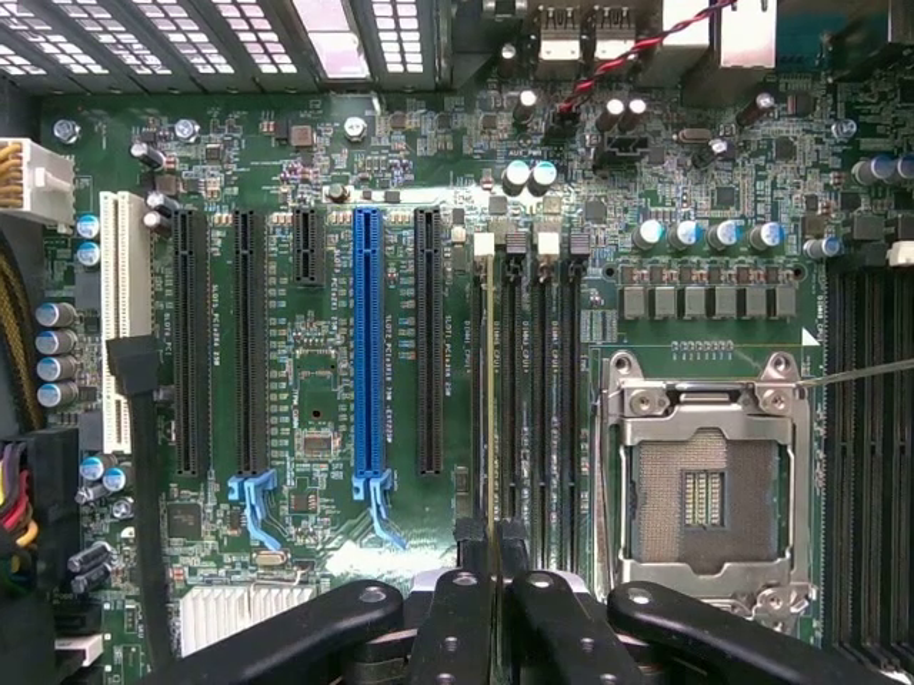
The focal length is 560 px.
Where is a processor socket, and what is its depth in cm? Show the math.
Location: (709, 520)
Opposite edges: (618, 493), (808, 489)
Size in pixels = √((808 - 618)² + (493 - 489)²) = 190 px
Physical size ≈ 6.8 cm
Distance = focal length × physical size / size in pixels = 560 × 6.8 / 190 = 20.0 cm
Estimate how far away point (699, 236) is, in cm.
19.4
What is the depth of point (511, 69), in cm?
18.9
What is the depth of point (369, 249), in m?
0.187
